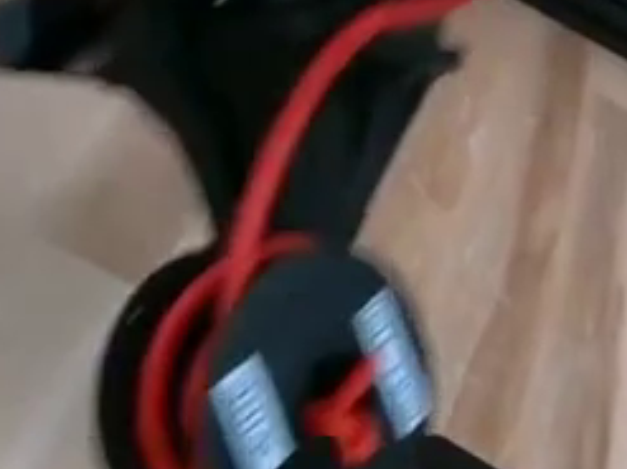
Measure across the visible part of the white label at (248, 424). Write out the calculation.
Physical span ≈ 1.2 cm
Edges: (224, 434), (283, 411)
Span in pixels = √((283 − 224)² + (434 − 411)²) = 63 px
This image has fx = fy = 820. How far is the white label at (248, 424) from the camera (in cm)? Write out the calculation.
Depth = focal length × physical span / span in pixels = 820 × 1.2 / 63 = 15.6 cm
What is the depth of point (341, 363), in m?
0.158
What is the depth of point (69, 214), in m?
0.270
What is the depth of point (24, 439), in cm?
22.5
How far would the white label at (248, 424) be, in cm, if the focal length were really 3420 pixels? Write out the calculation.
Depth = focal length × physical span / span in pixels = 3420 × 1.2 / 63 = 65.1 cm
